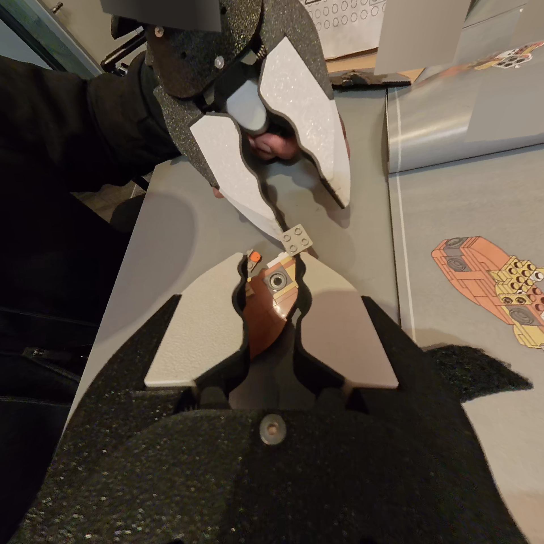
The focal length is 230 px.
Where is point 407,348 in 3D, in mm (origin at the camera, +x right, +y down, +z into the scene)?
(43, 24, 73)

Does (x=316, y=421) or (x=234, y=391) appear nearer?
(x=316, y=421)

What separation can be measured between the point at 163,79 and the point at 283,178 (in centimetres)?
11.1

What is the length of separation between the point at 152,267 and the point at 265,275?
14.8 centimetres

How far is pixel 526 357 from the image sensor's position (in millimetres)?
104

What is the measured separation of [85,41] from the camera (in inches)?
70.15

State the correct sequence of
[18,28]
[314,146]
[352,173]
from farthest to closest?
[18,28] > [352,173] > [314,146]

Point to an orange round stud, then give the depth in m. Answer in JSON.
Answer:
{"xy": [254, 258], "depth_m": 0.182}

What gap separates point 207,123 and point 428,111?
134 mm

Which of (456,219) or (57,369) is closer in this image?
(456,219)

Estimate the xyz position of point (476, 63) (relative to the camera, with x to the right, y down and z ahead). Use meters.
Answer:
(0.131, -0.134, 0.147)

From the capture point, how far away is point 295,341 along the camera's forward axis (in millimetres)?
75

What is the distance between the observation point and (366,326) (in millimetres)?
81

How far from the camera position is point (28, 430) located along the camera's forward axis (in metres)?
0.199

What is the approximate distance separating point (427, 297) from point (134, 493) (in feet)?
0.474

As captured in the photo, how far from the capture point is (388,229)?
156 mm

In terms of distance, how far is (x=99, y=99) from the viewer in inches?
10.77

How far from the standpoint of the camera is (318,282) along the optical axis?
10.1 cm
